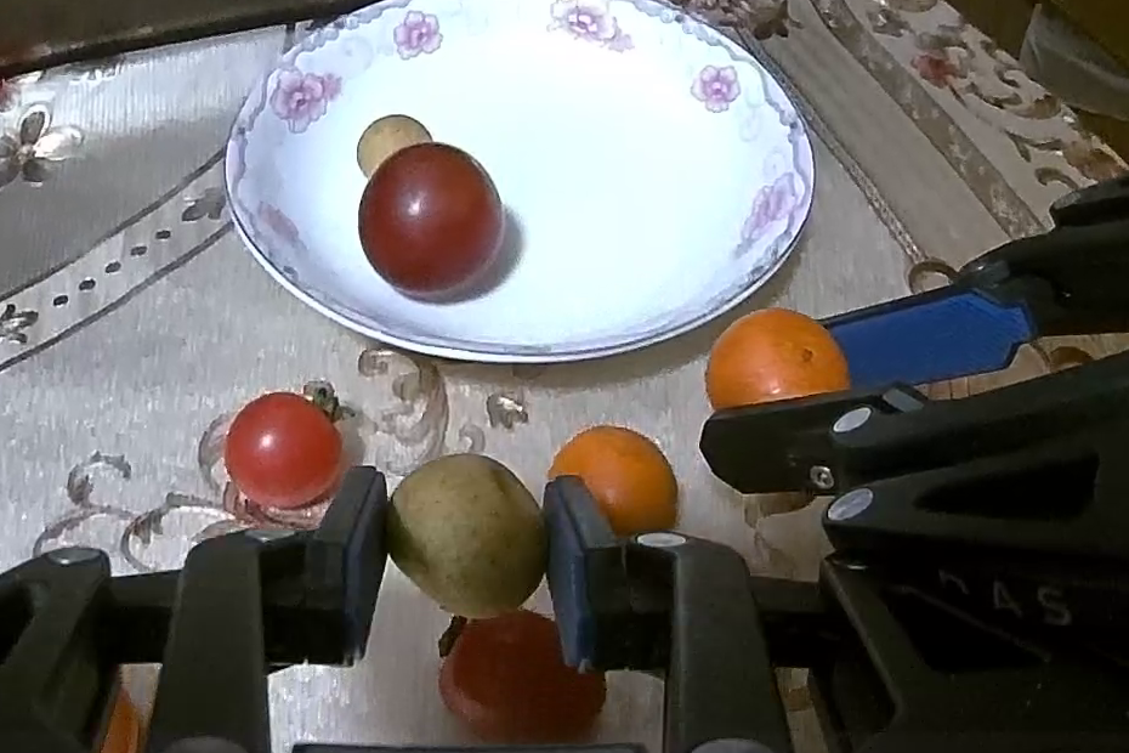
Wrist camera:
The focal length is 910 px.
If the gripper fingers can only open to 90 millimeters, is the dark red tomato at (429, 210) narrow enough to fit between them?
Yes
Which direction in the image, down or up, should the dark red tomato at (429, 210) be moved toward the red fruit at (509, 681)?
Down
